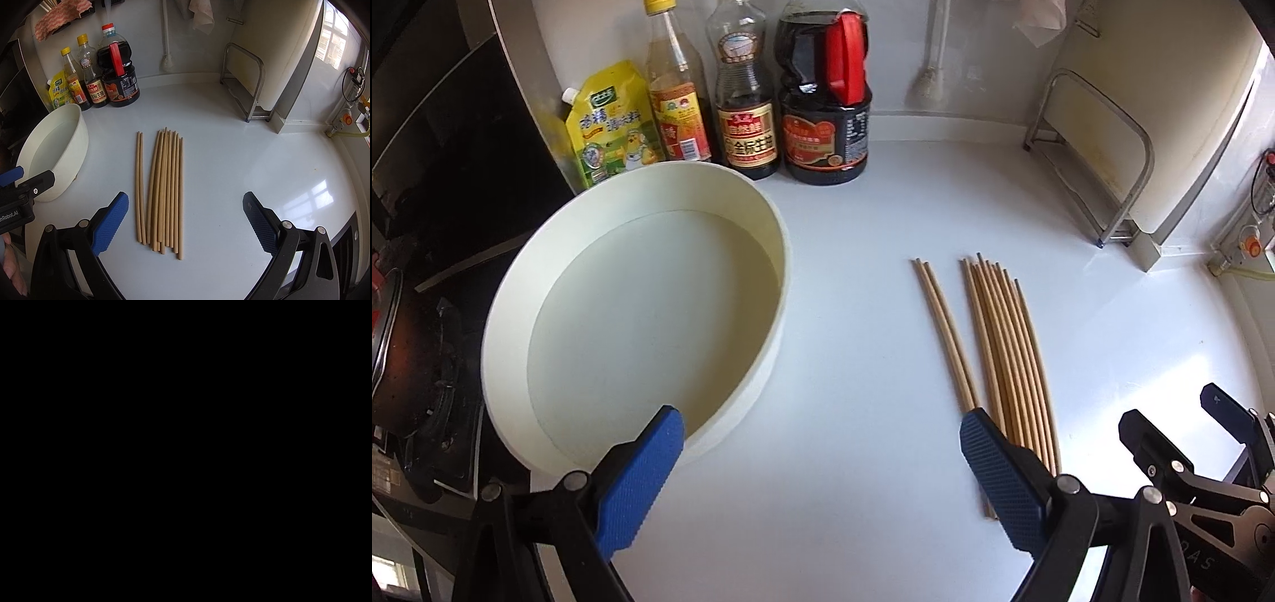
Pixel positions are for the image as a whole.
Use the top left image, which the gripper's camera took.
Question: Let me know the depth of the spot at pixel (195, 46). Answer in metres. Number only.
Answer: 0.338

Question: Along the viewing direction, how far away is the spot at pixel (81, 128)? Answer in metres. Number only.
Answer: 0.245

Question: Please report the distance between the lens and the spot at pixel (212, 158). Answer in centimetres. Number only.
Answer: 27.7

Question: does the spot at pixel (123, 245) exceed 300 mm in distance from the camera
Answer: no

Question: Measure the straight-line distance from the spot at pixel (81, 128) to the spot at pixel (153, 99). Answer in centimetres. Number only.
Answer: 22.1

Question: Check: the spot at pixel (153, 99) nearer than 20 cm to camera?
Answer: no

